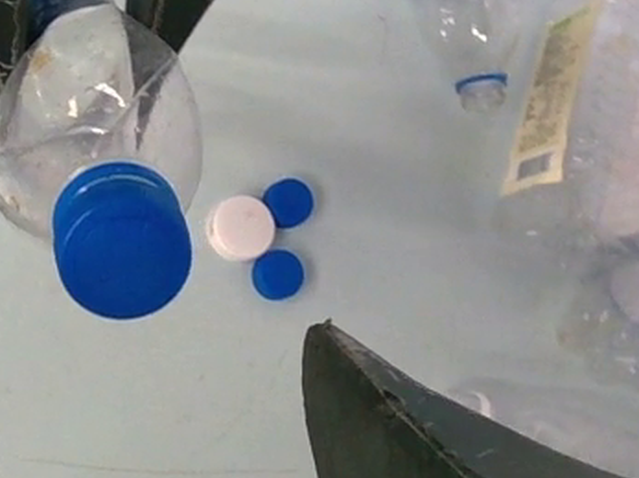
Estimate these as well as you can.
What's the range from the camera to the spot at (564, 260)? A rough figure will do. 585 mm.
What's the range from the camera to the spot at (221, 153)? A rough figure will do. 491 mm.
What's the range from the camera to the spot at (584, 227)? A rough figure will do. 549 mm.
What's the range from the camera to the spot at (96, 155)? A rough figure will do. 199 mm.
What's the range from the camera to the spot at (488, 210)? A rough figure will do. 571 mm.
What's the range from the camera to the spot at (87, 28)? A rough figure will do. 217 mm.
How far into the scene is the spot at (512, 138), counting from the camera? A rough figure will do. 590 mm.
